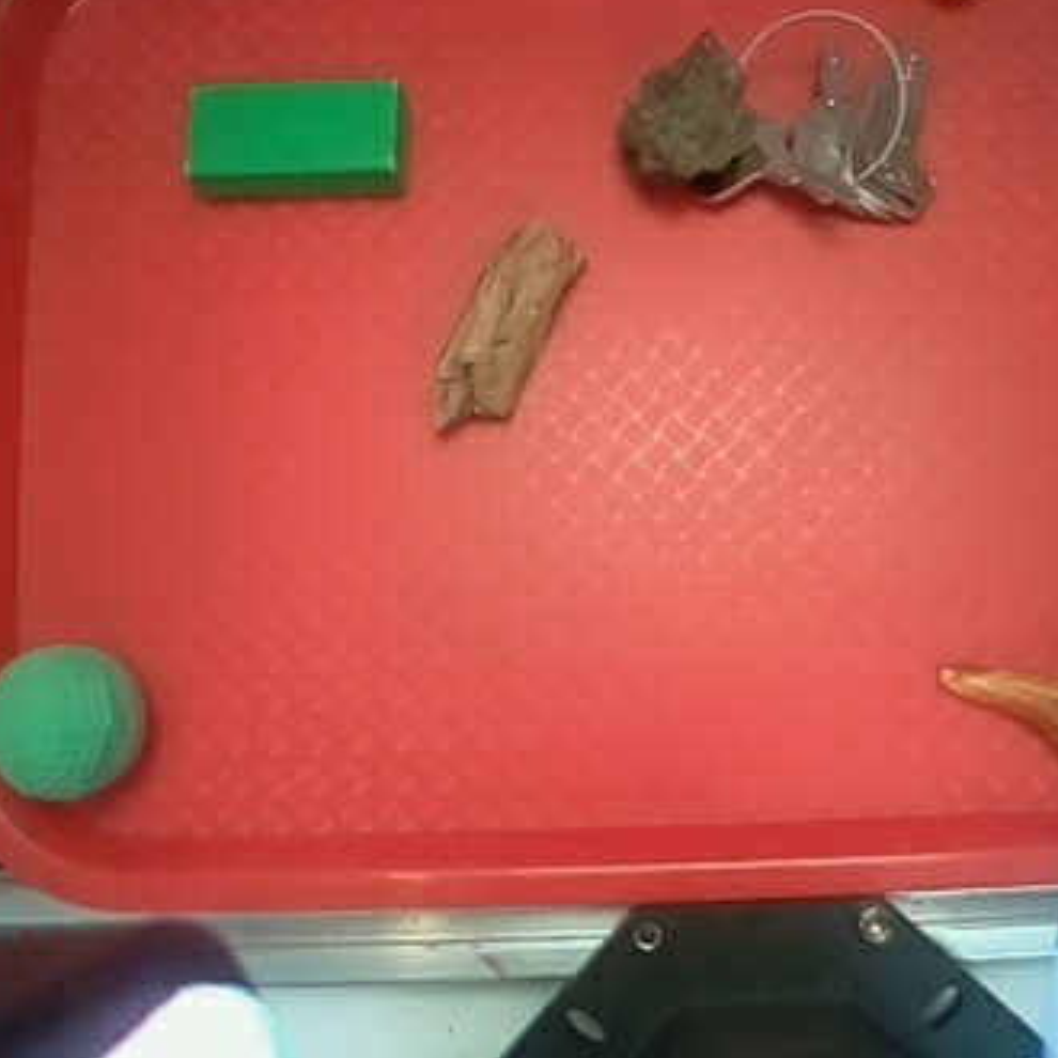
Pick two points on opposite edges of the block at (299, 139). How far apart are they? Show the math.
Real size ≈ 6.7 cm
Endpoints: (187, 139), (405, 139)
Size in the image = 405 - 187 = 218 px
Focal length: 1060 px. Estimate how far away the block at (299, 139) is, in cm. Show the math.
Distance = focal length * real size / size in the image = 1060 * 6.7 / 218 = 32.6 cm
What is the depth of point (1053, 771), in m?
0.31
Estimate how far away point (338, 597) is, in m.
0.31
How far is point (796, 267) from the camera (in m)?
0.32
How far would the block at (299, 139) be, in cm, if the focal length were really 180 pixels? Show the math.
Distance = focal length * real size / size in the image = 180 * 6.7 / 218 = 5.5 cm
